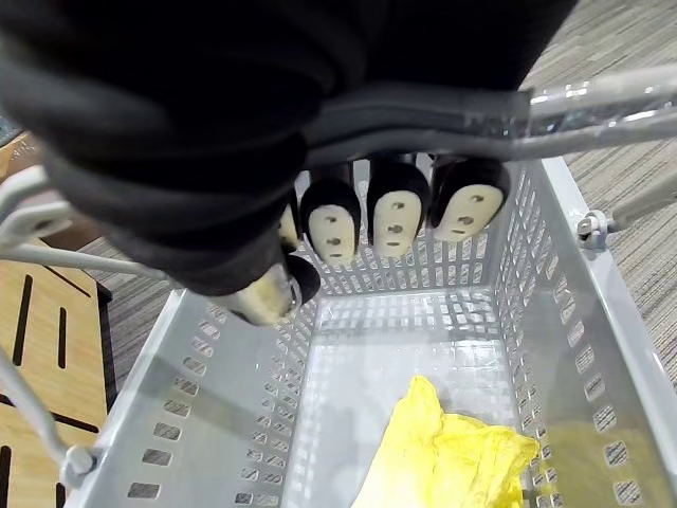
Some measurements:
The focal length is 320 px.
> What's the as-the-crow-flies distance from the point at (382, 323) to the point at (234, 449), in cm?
approx. 19.2 cm
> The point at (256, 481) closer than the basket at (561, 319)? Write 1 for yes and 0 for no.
0
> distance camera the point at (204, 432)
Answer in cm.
approx. 21.4 cm
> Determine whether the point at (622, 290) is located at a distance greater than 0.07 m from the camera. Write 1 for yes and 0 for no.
1
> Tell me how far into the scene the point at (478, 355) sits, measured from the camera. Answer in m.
approx. 0.324 m
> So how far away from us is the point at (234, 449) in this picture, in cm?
approx. 24.0 cm
